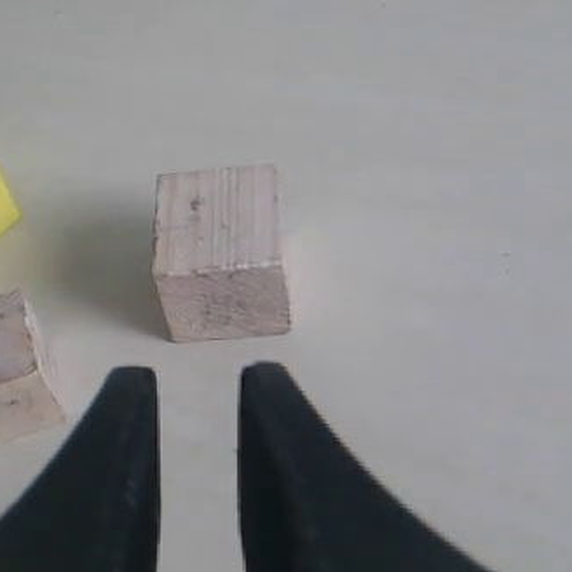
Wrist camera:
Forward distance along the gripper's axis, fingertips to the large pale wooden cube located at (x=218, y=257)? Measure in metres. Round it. 0.19 metres
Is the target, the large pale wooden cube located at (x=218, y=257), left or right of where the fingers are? right
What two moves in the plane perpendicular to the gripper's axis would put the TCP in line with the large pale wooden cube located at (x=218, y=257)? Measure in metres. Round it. 0.01 metres to the right; 0.06 metres down
